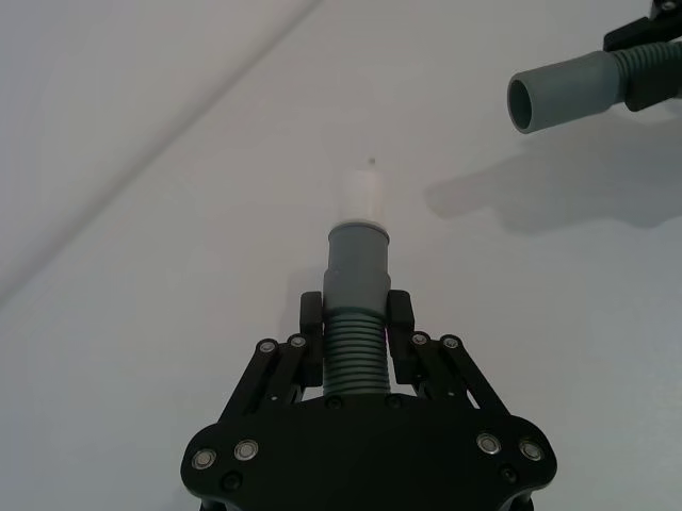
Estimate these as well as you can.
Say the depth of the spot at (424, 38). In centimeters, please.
Roughly 35 centimeters from the viewpoint.
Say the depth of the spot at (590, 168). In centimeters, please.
Roughly 25 centimeters from the viewpoint.
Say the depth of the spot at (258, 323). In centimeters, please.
Roughly 25 centimeters from the viewpoint.
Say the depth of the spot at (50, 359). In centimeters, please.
Roughly 26 centimeters from the viewpoint.
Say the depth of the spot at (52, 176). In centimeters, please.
Roughly 33 centimeters from the viewpoint.
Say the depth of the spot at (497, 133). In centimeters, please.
Roughly 28 centimeters from the viewpoint.
